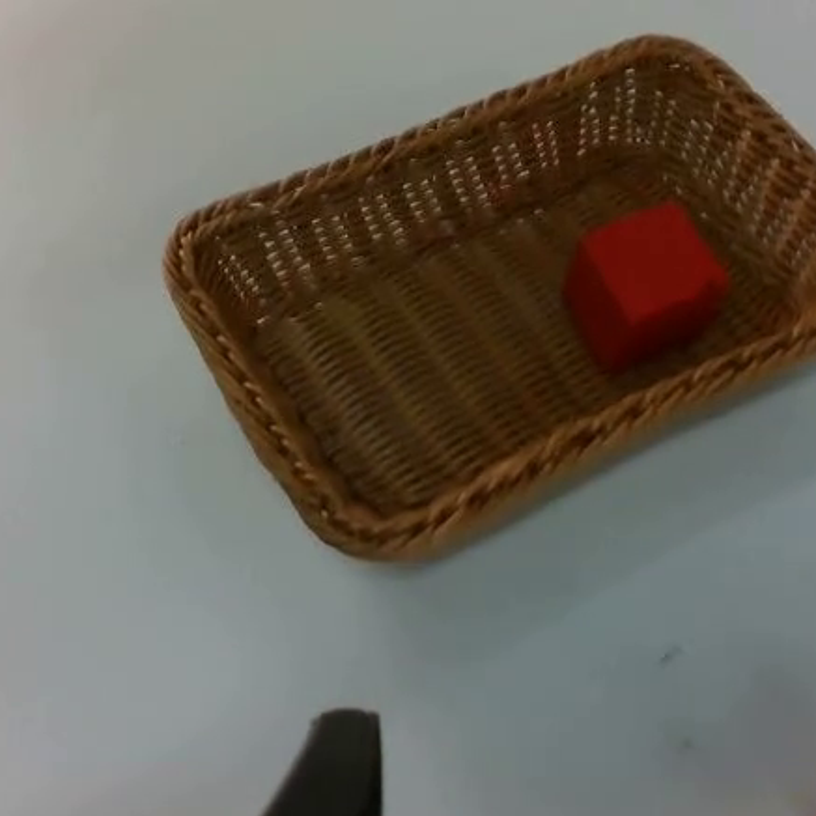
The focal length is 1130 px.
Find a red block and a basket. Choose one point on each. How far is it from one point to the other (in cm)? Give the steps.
Red block: at (647, 284), depth ≈ 49.7 cm
Basket: at (368, 299), depth ≈ 55.9 cm
Offset in the image plane ≈ 12.3 cm
Depth offset = 55.9 - 49.7 = 6.2 cm
Straight-line distance = √(offset in the image plane² + depth offset²) = √(12.3² + 6.2²) = 13.8 cm
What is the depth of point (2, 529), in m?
0.51
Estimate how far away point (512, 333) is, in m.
0.55
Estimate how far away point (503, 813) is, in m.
0.45
